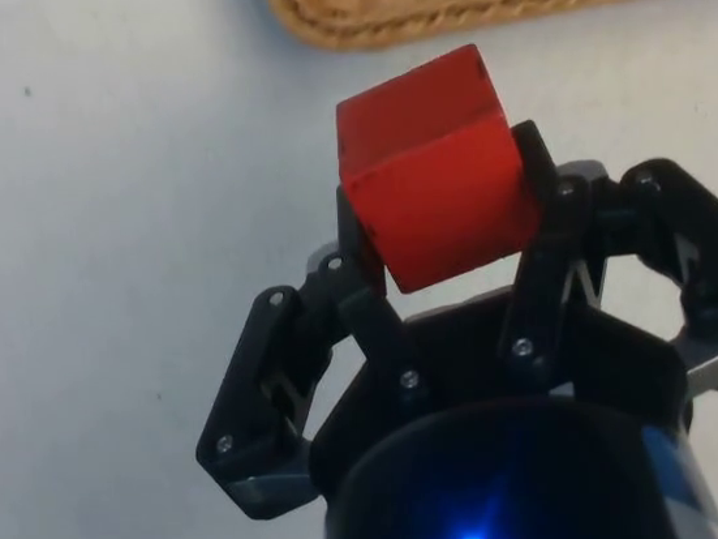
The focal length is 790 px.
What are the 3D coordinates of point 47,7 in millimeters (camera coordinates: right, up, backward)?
(-150, 126, -389)

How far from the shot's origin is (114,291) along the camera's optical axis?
452mm

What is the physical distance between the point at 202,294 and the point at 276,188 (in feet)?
0.255

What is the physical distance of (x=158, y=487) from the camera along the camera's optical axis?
51.0 centimetres

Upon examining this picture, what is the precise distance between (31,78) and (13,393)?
0.190 meters

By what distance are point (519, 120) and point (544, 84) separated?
21mm

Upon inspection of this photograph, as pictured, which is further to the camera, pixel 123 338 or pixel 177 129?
pixel 123 338

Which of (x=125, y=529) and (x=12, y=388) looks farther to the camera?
(x=125, y=529)

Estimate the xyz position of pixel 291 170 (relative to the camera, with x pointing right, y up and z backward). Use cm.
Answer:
(-3.6, 5.3, -42.8)

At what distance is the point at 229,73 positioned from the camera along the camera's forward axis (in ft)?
1.331

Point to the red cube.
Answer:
(434, 167)

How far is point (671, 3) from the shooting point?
401mm

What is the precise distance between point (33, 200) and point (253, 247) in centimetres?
11.9

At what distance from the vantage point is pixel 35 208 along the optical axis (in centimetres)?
42.9

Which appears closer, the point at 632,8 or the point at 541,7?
the point at 541,7

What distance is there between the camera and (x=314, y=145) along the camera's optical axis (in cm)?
42.3

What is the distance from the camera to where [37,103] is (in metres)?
0.407

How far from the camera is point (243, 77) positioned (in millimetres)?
407
